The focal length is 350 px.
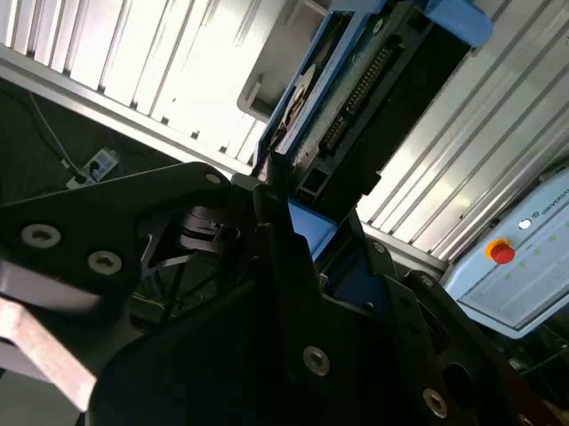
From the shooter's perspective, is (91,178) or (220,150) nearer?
(220,150)

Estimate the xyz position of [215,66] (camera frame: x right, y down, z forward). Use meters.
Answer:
(-0.079, -0.170, 0.411)

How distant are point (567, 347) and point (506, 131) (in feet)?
6.22

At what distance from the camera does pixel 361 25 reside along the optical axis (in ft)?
0.42

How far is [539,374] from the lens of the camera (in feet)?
5.87

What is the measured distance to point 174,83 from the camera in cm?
41.9

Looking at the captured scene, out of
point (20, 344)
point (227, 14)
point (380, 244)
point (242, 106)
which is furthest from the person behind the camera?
point (242, 106)

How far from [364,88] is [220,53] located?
1.107 ft

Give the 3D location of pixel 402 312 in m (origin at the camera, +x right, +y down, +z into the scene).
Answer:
(0.030, 0.026, 0.089)

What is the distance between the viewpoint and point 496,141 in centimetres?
47.0

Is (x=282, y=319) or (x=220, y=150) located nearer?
(x=282, y=319)

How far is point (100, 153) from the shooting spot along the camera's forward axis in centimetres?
130.9

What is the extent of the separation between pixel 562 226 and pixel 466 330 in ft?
1.75

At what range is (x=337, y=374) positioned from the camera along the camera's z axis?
0.209 feet

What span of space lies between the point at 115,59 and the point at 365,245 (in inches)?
15.88

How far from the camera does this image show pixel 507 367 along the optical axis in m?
0.09

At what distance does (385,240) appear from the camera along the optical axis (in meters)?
0.55

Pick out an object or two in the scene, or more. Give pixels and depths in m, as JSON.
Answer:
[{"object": "disk", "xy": [361, 88], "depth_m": 0.115}]
